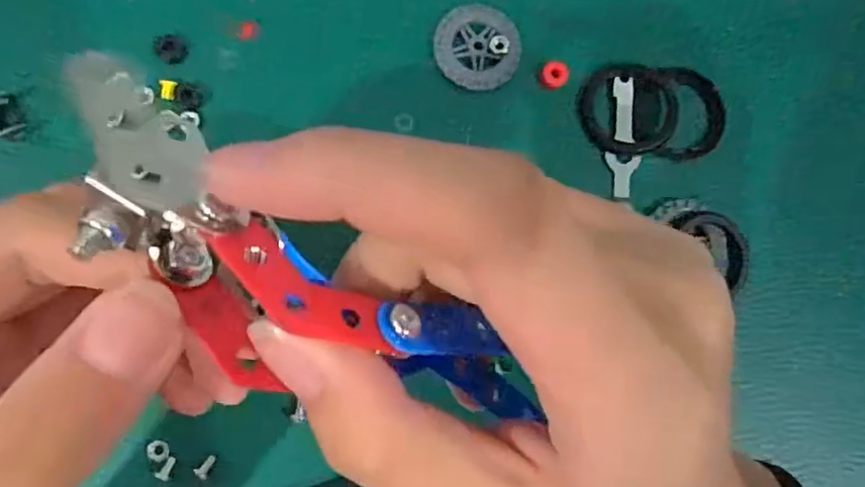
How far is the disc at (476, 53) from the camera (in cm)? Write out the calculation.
Edge pixels: (431, 47), (522, 47)
Real size ≈ 3.5 cm
Apparent size = 522 - 431 = 91 px
Focal length ≈ 640 px
Distance = focal length * real size / apparent size = 640 * 3.5 / 91 = 24.6 cm
